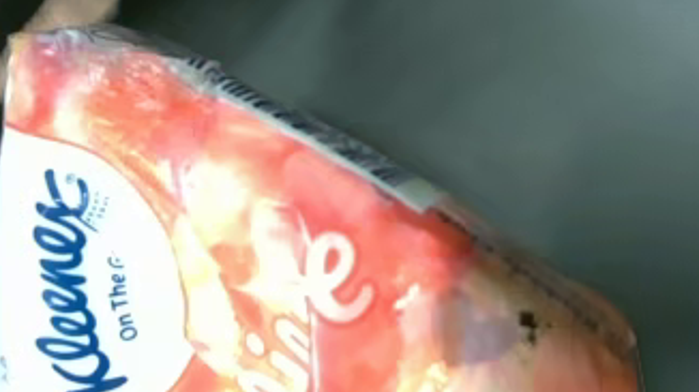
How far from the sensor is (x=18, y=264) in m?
0.088

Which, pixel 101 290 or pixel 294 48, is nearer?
pixel 101 290

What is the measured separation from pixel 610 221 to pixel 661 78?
0.026 m

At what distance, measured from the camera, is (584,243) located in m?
0.123

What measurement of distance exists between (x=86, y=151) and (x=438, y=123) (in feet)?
0.220

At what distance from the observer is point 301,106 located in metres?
0.138

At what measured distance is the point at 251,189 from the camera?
7.6cm

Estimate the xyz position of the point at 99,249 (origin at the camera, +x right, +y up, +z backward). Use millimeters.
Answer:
(-31, -7, -85)

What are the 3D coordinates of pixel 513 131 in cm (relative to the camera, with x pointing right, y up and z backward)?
(3.0, 1.2, -12.6)

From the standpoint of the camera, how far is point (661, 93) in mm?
118

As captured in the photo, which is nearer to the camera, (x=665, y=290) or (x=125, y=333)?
(x=125, y=333)

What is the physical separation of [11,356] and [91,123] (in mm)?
34

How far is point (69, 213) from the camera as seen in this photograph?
0.280 ft

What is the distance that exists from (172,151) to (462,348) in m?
0.040

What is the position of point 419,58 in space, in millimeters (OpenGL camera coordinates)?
(13, 25, -131)

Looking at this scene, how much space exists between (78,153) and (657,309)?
0.096 m

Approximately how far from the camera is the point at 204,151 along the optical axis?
7.9cm

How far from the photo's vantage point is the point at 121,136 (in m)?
0.082

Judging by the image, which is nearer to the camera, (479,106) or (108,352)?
(108,352)

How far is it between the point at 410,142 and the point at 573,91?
1.20 inches

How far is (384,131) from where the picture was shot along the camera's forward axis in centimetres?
13.3
